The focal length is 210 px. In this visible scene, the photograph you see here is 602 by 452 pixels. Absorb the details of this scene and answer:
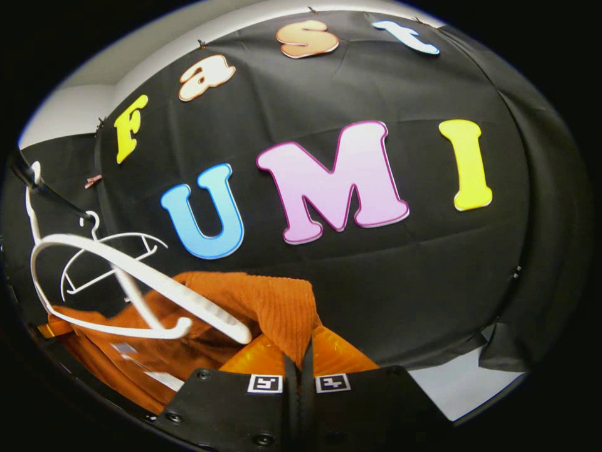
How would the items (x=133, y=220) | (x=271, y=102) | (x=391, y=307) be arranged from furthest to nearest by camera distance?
(x=133, y=220) > (x=391, y=307) > (x=271, y=102)

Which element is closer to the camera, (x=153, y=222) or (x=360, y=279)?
(x=360, y=279)

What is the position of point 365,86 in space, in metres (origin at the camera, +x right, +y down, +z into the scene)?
(0.183, -0.447, 0.414)

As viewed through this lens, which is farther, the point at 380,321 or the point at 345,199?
the point at 380,321

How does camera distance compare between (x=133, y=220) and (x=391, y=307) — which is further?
(x=133, y=220)

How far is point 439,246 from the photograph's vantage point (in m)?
0.47

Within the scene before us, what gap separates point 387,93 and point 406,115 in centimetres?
9.1

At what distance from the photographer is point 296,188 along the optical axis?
0.51 meters

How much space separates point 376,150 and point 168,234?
2.455ft

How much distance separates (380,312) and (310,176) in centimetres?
52.1

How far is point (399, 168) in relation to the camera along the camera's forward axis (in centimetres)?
44.8

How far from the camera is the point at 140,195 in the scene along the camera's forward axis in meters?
0.61

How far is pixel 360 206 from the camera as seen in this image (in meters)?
0.49

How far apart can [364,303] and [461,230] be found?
391 millimetres

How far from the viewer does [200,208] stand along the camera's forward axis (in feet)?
1.91

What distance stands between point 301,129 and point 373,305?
0.62 metres

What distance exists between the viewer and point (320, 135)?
469 millimetres

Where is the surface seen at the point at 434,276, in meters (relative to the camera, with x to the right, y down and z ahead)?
(0.412, 0.172, 0.500)

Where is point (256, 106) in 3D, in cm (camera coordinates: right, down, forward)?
(-12.8, -39.7, 48.0)

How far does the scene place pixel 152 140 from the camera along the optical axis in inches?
21.65

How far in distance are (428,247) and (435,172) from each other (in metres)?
0.23

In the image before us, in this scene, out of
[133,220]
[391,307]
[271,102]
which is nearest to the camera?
[271,102]

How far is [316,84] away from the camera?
0.44 metres
